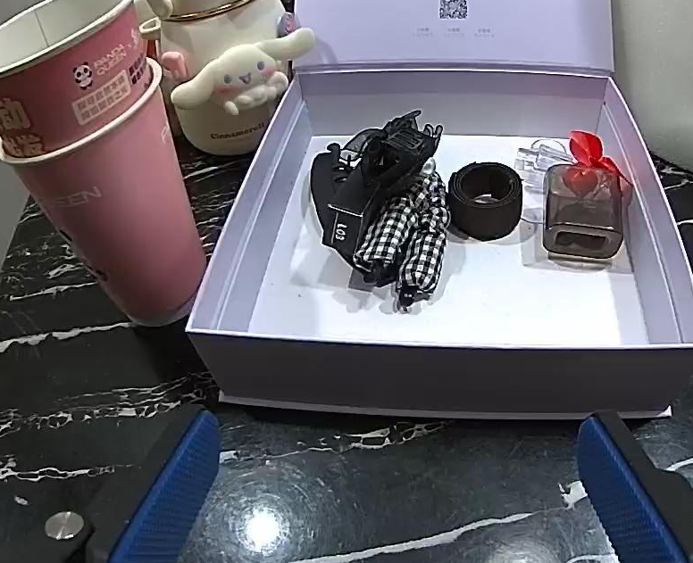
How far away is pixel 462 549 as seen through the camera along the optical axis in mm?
207

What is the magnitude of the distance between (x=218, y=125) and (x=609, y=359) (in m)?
0.291

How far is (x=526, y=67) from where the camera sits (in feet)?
1.095

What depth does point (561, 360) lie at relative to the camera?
0.664 ft

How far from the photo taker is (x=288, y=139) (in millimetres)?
350

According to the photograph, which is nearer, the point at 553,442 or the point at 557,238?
the point at 553,442

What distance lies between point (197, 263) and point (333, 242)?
0.262ft

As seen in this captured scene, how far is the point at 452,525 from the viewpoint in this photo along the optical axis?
21.5cm

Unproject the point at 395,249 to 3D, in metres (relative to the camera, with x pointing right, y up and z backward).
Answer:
(0.024, 0.016, -0.272)

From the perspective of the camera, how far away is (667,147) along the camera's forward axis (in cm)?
33.7

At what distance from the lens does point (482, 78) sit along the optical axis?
0.345 m

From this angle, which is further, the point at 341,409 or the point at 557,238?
the point at 557,238

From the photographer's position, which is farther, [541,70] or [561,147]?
[561,147]

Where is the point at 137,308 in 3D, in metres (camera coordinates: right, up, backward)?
(-0.117, -0.015, -0.291)

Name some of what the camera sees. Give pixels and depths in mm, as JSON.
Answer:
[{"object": "open lavender box", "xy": [663, 250], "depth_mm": 242}, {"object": "black hair clip", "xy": [386, 158], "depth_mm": 283}]

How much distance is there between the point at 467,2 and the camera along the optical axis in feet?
1.088

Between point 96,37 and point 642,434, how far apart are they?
292 mm

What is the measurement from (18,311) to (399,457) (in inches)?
10.80
